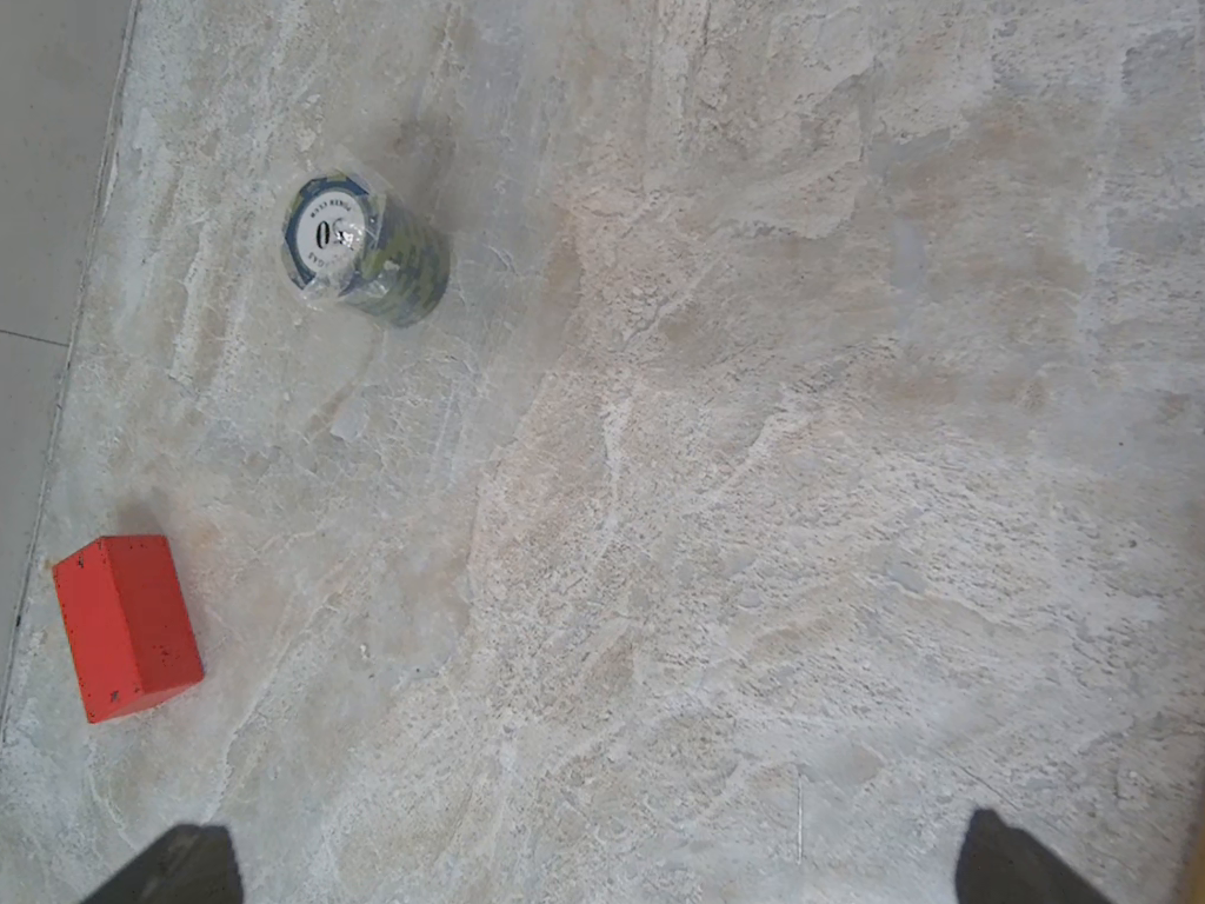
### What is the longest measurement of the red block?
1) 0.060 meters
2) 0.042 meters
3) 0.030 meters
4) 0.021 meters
1)

